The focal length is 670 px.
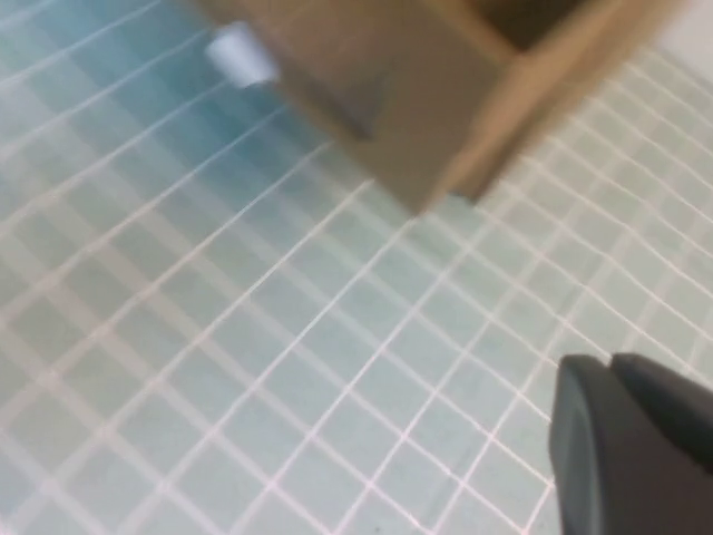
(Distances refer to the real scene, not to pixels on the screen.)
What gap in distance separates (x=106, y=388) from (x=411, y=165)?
23.2 centimetres

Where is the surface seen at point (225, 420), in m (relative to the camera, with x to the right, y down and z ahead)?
(-0.076, 0.091, 0.419)

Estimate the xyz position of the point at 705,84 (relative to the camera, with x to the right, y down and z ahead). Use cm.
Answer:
(37.6, -20.1, 71.2)

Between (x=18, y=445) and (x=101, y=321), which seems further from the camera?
(x=101, y=321)

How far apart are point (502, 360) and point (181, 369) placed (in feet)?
0.738

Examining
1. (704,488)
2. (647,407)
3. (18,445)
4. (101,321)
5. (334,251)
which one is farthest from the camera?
(334,251)

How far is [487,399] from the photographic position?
0.467 m

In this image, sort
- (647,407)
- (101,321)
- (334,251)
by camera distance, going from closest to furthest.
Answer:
(647,407) < (101,321) < (334,251)

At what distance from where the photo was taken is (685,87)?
0.700m

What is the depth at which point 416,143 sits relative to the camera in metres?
0.312

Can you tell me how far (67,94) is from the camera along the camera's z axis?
1.670ft

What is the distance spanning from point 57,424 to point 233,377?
0.345 feet

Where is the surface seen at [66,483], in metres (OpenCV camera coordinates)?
(-0.158, 0.117, 0.382)

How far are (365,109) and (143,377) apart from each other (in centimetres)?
22.1

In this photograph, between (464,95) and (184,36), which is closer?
(464,95)

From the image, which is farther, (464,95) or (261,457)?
(261,457)

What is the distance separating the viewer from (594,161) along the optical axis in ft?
2.009

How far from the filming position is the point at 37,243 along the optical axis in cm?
44.7

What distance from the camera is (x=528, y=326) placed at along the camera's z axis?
0.506 m

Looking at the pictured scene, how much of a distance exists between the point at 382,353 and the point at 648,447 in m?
0.386

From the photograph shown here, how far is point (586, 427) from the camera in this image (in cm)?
9.7

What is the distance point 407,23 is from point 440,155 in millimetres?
65

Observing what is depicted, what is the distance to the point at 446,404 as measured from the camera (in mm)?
459
